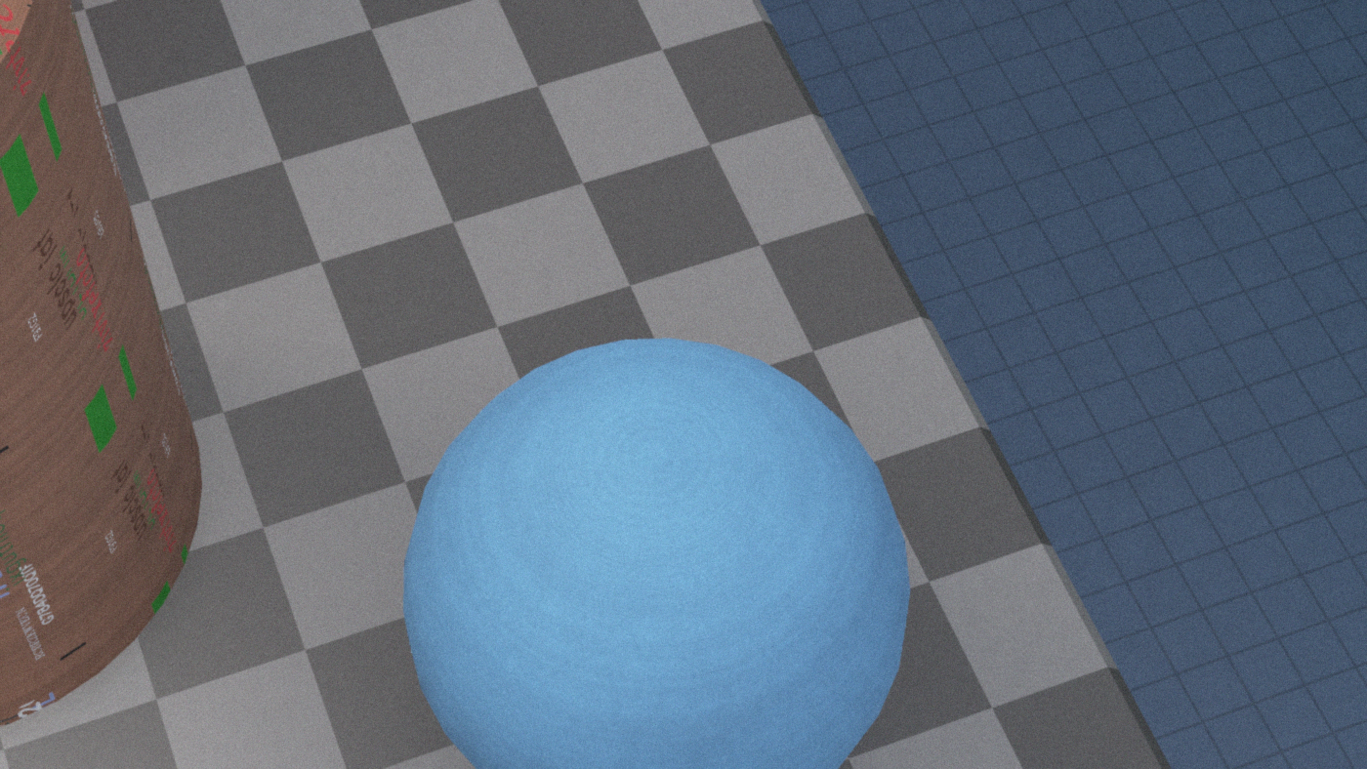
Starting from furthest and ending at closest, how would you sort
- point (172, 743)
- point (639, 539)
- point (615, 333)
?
point (615, 333)
point (172, 743)
point (639, 539)

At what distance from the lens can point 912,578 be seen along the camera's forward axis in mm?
395

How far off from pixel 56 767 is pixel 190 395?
0.211ft

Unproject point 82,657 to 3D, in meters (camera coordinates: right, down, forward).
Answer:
(-0.084, 0.038, 0.375)

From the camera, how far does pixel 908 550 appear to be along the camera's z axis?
0.398 metres

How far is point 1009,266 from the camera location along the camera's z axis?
123.7cm

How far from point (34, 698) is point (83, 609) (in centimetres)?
1.7

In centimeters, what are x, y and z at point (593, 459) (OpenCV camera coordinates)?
(-1.1, 0.9, 32.9)

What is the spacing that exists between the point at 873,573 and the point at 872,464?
19 mm

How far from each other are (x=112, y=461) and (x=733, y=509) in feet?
0.283

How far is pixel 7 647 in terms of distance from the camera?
1.186 ft

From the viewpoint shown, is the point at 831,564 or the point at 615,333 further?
the point at 615,333

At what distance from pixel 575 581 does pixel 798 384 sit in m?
0.046

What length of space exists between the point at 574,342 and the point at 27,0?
0.453ft

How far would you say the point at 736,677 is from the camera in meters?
0.325

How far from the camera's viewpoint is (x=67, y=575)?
35.9 cm

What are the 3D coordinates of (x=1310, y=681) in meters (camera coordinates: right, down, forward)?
(0.260, 0.123, 1.115)

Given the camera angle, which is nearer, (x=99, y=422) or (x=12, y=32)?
(x=12, y=32)

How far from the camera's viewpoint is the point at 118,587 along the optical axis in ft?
1.220

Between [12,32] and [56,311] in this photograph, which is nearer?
[12,32]

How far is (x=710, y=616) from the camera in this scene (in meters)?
0.323

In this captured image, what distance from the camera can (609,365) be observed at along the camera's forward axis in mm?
342

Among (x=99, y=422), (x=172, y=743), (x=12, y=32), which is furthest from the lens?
(x=172, y=743)
